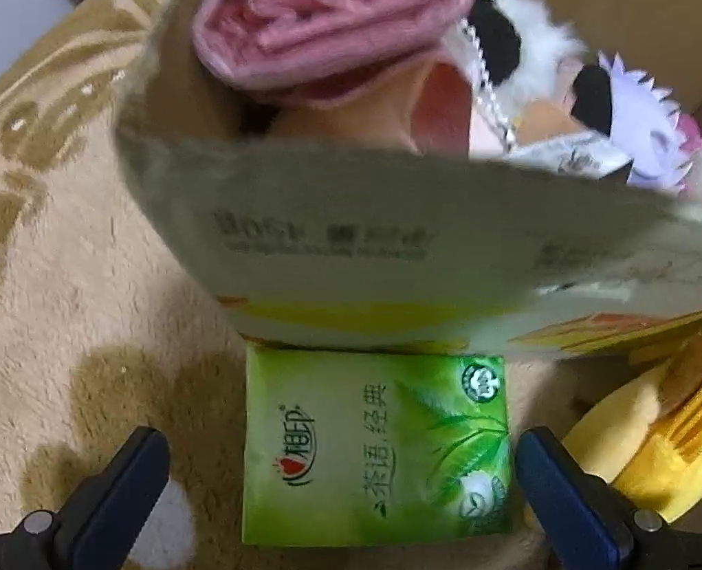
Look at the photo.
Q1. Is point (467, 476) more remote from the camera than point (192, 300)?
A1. no

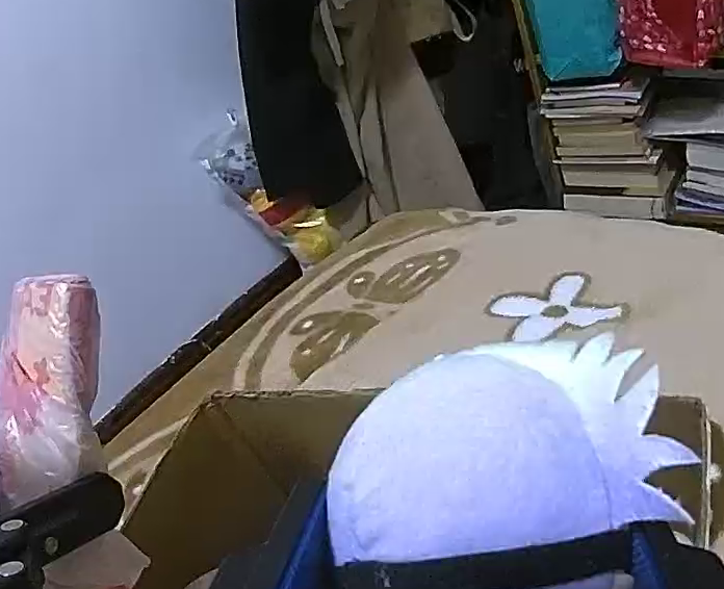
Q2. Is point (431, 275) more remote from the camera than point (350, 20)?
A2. no

